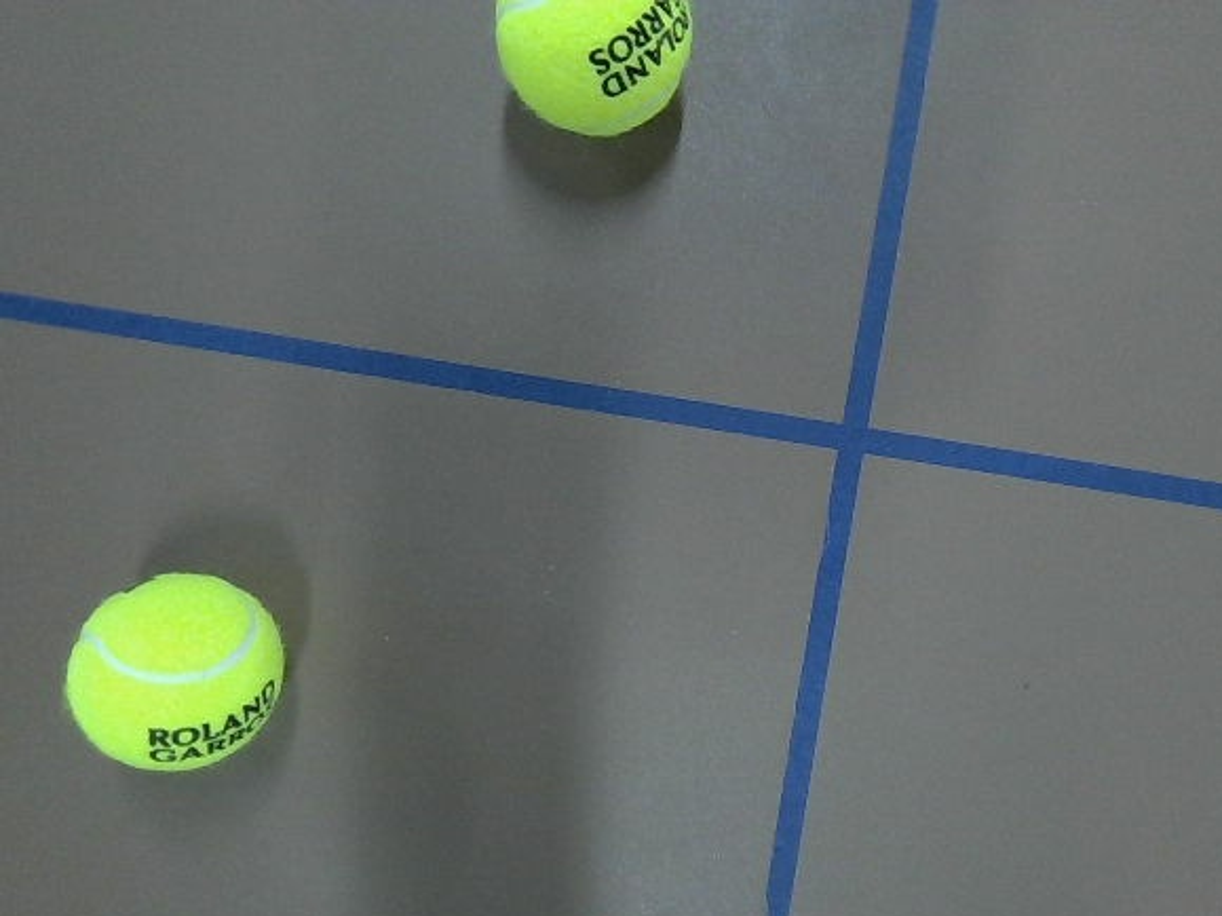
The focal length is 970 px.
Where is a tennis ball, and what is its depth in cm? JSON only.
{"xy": [176, 663], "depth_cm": 31.8}
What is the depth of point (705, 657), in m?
0.380
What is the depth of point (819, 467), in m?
0.379
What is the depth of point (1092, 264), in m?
0.378
